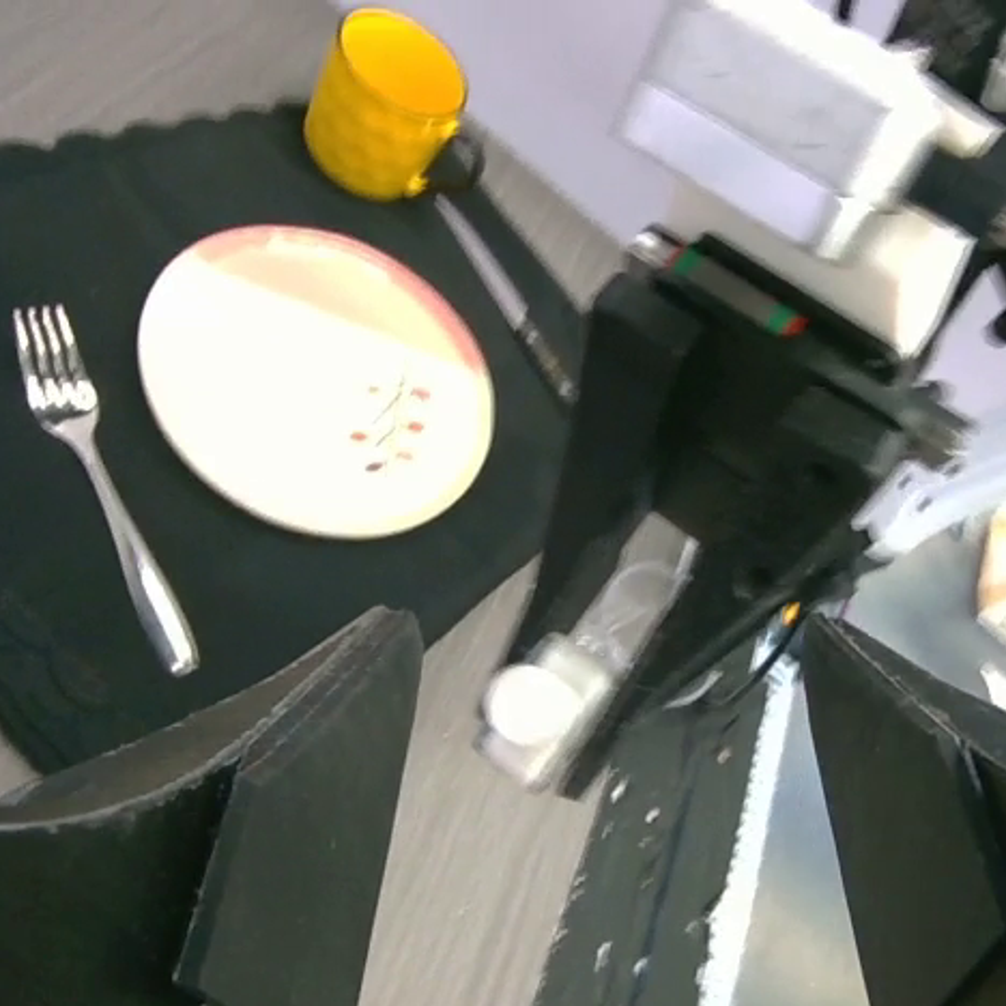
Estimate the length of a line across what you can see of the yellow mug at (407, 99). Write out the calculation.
True size ≈ 10.8 cm
Endpoints: (306, 115), (467, 90)
Apparent size = √((467 - 306)² + (115 - 90)²) = 163 px
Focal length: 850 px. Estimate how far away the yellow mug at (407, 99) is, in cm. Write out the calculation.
Depth = focal length × true size / apparent size = 850 × 10.8 / 163 = 56.3 cm
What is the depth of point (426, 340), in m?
0.565
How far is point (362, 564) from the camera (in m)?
0.481
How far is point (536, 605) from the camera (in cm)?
20.6
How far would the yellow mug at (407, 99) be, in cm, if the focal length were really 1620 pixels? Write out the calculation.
Depth = focal length × true size / apparent size = 1620 × 10.8 / 163 = 107.3 cm
